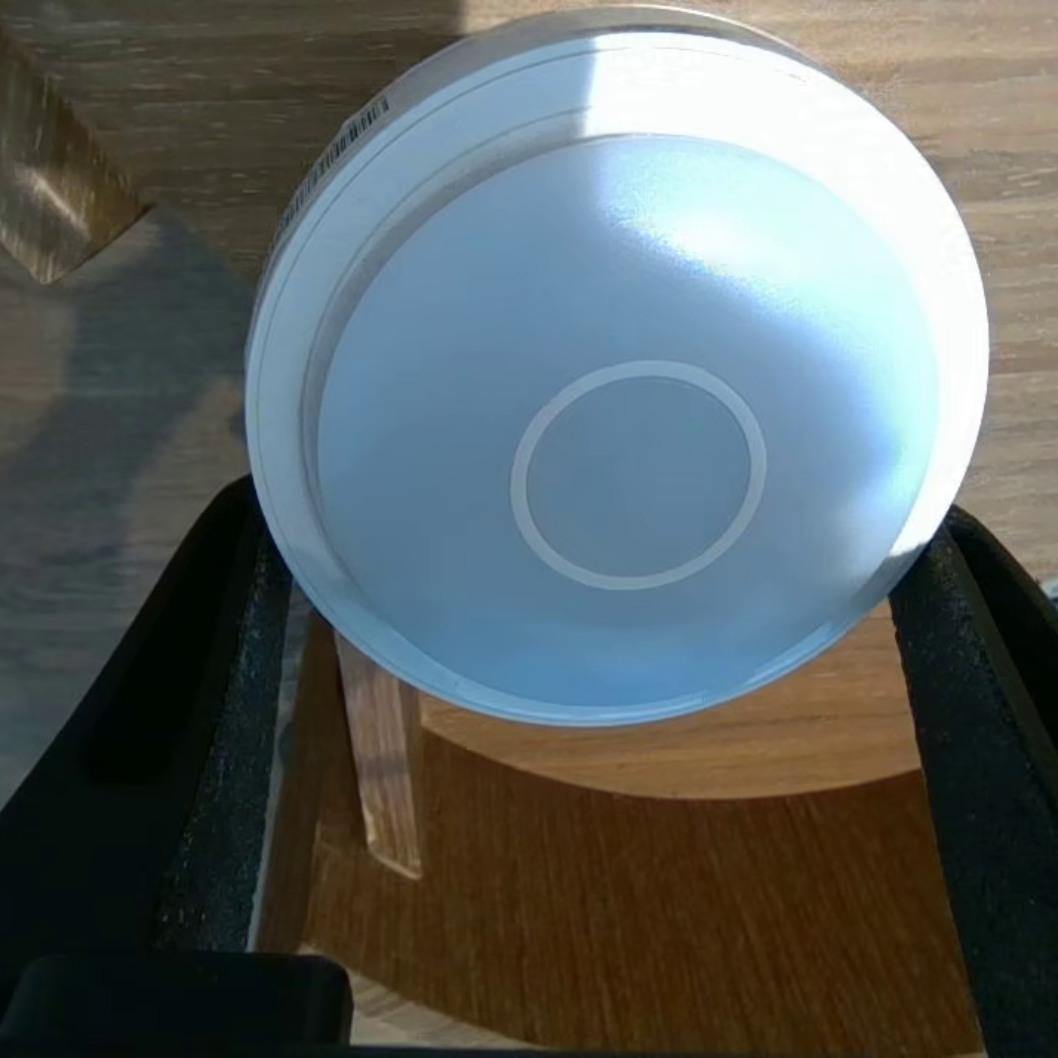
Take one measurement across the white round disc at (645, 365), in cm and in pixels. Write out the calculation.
Actual size ≈ 7.6 cm
Edges: (246, 365), (987, 365)
Size in pixels = 987 - 246 = 741 px
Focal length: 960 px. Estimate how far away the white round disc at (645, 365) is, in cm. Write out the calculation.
Depth = focal length · actual size / size in pixels = 960 · 7.6 / 741 = 9.8 cm
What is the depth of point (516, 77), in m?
0.082
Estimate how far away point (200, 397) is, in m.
0.735
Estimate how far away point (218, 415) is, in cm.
74.4
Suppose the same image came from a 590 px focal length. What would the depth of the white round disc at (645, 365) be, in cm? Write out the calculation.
Depth = focal length · actual size / size in pixels = 590 · 7.6 / 741 = 6.1 cm
